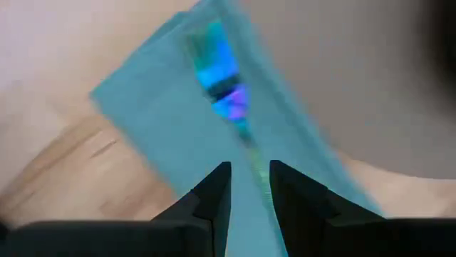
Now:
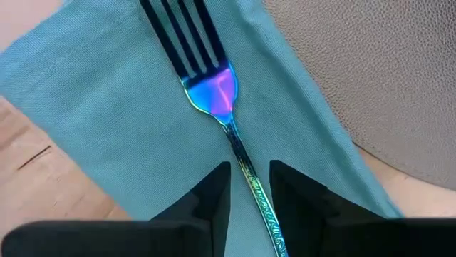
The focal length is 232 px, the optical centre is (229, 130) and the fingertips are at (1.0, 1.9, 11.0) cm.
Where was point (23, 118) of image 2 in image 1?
[102, 121]
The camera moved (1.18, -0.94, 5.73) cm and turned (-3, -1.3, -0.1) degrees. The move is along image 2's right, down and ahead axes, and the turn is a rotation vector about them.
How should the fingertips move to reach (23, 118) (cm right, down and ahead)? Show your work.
Same point in image 1: (102, 121)
Lens distortion: small
Corrected for the turn = (102, 121) rotated by (3, 1.3, 0.1) degrees = (108, 109)
Parallax in x = 108 − 23 = 85 px
Pixels from centre = 108 − 229 = -121 px
Depth = (focal length × move right − pixels from centre × move ahead) ÷ parallax = (232 × 1.18 − (-121) × 5.73) ÷ 85 = (273.76 − (-693.33)) ÷ 85 = 967.09 ÷ 85 = 11.4 cm
Right of the camera ≈ -10.3 cm
Down from the camera ≈ -0.6 cm
Offset = (right, down, depth) − fingertips = (-10.3, -0.6, 11.4) − (1.0, 1.9, 11.0) = (-11.3, -2.5, 0.4) cm
Between the fingers? no
